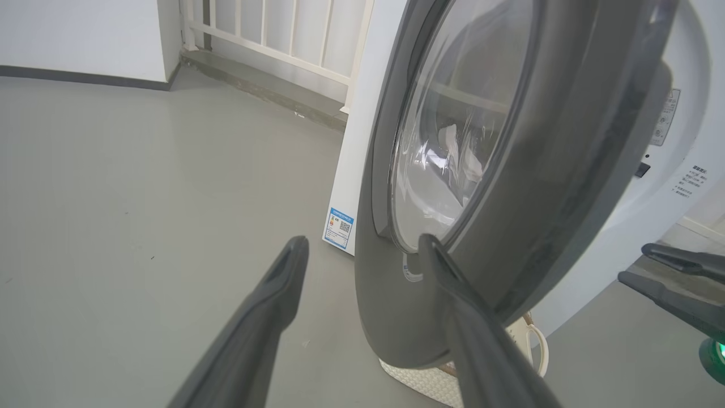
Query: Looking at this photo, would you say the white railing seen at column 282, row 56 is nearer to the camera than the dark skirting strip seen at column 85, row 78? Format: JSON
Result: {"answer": false}
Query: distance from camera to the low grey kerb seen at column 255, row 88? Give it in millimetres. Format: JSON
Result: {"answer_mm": 1286}
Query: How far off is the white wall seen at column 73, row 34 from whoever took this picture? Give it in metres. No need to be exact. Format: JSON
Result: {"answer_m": 0.92}
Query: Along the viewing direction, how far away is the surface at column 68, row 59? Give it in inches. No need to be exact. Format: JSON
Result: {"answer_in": 38}
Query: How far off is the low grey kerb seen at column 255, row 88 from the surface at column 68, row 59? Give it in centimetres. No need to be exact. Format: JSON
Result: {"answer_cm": 68}
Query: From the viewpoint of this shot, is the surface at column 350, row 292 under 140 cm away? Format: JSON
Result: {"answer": true}
